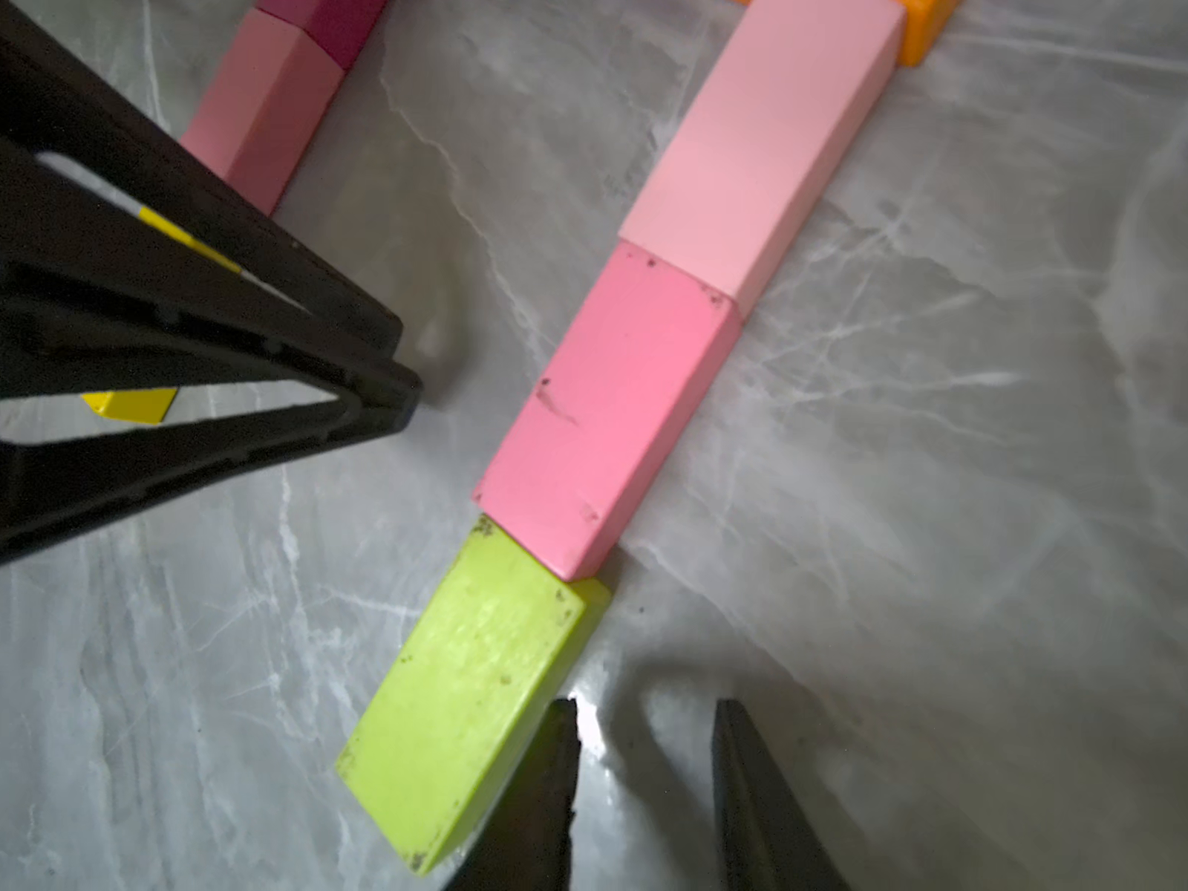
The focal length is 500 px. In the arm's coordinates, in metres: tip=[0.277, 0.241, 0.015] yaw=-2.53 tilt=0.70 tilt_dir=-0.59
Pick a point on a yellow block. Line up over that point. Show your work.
Yellow block: pixel (142, 406)
Going straight down, the gripper lands at: (660, 715)
Error right in the picture: about -0.162 m
Error up in the picture: about 0.071 m
Picture right, in the arm's axes = (cos(yaw), sin(yaw)) = (cos(-2.53), sin(-2.53)) = (-0.819, -0.574)
Picture up, in the arm's axes = (-sin(yaw), cos(yaw)) = (0.574, -0.819)
Move = error right * picture right + error up * picture up = -0.162 * (-0.819, -0.574) + 0.071 * (0.574, -0.819) = (0.173, 0.035) m
New position = tip + move = (0.277, 0.241) + (0.173, 0.035) = (0.450, 0.276) m
Length of the move = sqrt(0.173^2 + 0.035^2) = 0.177 m
Lined up already (within 0.02 m)? 0.177 >= 0.02, so no
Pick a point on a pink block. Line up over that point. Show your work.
Pink block: pixel (801, 72)
Going straight down, the gripper lands at: (660, 715)
Error right in the picture: about 0.033 m
Error up in the picture: about 0.117 m
Picture right, in the arm's axes = (cos(yaw), sin(yaw)) = (cos(-2.53), sin(-2.53)) = (-0.819, -0.574)
Picture up, in the arm's axes = (-sin(yaw), cos(yaw)) = (0.574, -0.819)
Move = error right * picture right + error up * picture up = 0.033 * (-0.819, -0.574) + 0.117 * (0.574, -0.819) = (0.040, -0.115) m
New position = tip + move = (0.277, 0.241) + (0.040, -0.115) = (0.317, 0.126) m
Length of the move = sqrt(0.040^2 + (-0.115)^2) = 0.122 m
Lined up already (within 0.02 m)? 0.122 >= 0.02, so no
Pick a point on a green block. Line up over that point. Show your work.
Green block: pixel (494, 644)
Going straight down, the gripper lands at: (660, 715)
Error right in the picture: about -0.030 m
Error up in the picture: about 0.015 m
Picture right, in the arm's axes = (cos(yaw), sin(yaw)) = (cos(-2.53), sin(-2.53)) = (-0.819, -0.574)
Picture up, in the arm's axes = (-sin(yaw), cos(yaw)) = (0.574, -0.819)
Move = error right * picture right + error up * picture up = -0.030 * (-0.819, -0.574) + 0.015 * (0.574, -0.819) = (0.033, 0.005) m
New position = tip + move = (0.277, 0.241) + (0.033, 0.005) = (0.310, 0.246) m
Length of the move = sqrt(0.033^2 + 0.005^2) = 0.033 m
Lined up already (within 0.02 m)? 0.033 >= 0.02, so no
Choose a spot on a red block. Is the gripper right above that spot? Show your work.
Red block: pixel (341, 35)
Going straight down, the gripper lands at: (660, 715)
Error right in the picture: about -0.096 m
Error up in the picture: about 0.172 m
Picture right, in the arm's axes = (cos(yaw), sin(yaw)) = (cos(-2.53), sin(-2.53)) = (-0.819, -0.574)
Picture up, in the arm's axes = (-sin(yaw), cos(yaw)) = (0.574, -0.819)
Move = error right * picture right + error up * picture up = -0.096 * (-0.819, -0.574) + 0.172 * (0.574, -0.819) = (0.177, -0.086) m
New position = tip + move = (0.277, 0.241) + (0.177, -0.086) = (0.454, 0.155) m
Length of the move = sqrt(0.177^2 + (-0.086)^2) = 0.197 m
Lined up (within 0.02 m)? 0.197 >= 0.02, so no
